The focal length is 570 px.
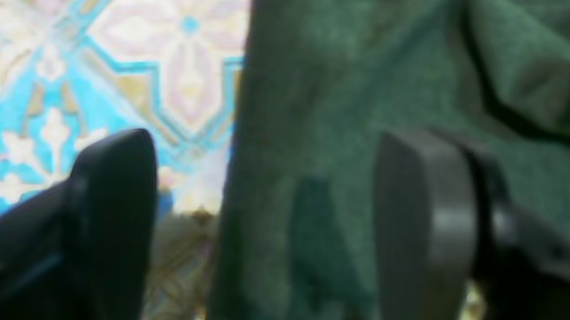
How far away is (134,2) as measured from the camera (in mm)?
254

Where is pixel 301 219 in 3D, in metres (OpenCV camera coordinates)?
(0.007, 0.026, 0.239)

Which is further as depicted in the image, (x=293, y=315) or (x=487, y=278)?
(x=293, y=315)

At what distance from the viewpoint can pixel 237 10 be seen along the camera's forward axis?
25.5cm

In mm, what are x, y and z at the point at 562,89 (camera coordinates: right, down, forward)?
(115, -29, 237)

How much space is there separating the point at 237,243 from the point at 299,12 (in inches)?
3.98

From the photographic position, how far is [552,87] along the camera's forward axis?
0.237 m

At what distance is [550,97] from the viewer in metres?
0.238

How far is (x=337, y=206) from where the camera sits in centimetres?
24.1

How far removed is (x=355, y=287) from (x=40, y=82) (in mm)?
166

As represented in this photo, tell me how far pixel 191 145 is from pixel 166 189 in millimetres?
23

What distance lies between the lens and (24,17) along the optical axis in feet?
0.830

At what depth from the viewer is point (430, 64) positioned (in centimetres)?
24.4

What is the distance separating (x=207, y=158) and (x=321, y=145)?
53mm

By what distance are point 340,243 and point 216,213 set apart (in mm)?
58

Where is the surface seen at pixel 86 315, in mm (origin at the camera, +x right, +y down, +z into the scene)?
(-32, 25, 90)

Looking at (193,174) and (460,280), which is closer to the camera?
(460,280)

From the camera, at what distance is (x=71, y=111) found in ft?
0.833

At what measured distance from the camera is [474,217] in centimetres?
8.5

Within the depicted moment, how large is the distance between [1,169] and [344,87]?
15.7cm
